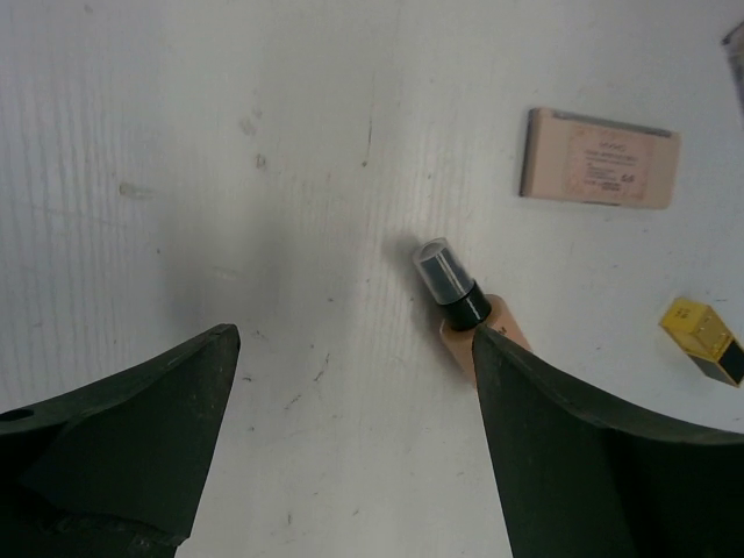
Input: Would you say the beige bottle is left or right of the gripper?
Output: right
Input: How far forward along the tool axis does the beige bottle sit relative to the gripper's fingertips?
Output: 4.9 centimetres
